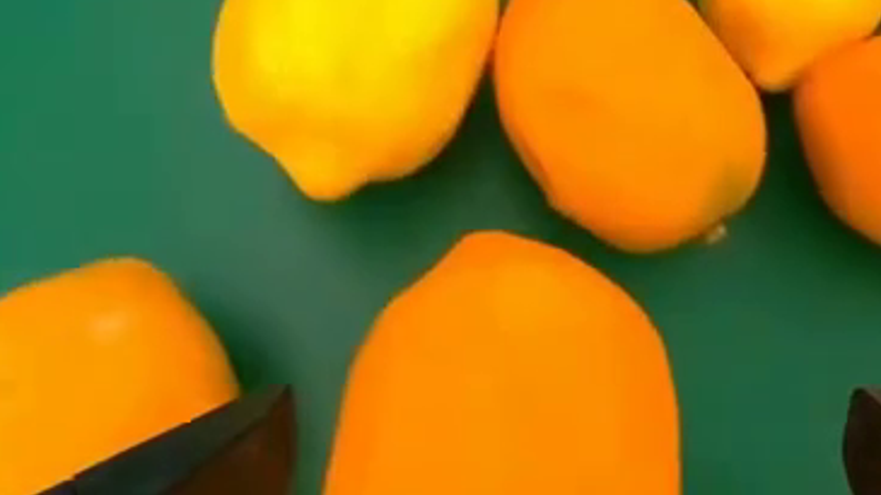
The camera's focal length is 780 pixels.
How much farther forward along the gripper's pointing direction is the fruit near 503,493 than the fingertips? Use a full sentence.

The axial distance from the jaws to the fruit near 503,493 is 1.7 centimetres.

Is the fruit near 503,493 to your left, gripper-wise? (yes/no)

Yes

